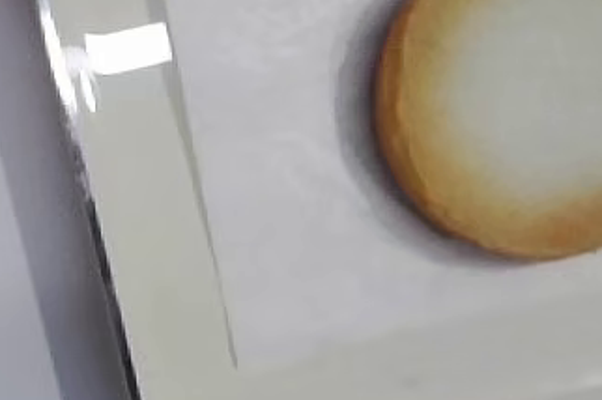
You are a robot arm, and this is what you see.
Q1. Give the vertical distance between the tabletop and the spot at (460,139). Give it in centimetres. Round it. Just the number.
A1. 2

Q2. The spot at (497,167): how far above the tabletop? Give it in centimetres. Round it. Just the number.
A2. 2

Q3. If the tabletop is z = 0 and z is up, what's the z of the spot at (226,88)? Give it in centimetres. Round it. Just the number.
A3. 0

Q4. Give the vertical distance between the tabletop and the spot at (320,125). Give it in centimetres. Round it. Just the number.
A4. 0

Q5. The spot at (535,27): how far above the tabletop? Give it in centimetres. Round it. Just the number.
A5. 2

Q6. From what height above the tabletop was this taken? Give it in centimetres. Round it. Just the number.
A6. 27

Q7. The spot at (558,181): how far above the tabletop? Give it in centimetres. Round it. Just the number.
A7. 2

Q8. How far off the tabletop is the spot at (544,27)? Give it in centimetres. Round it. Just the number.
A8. 2

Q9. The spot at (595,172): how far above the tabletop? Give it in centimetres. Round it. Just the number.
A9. 2

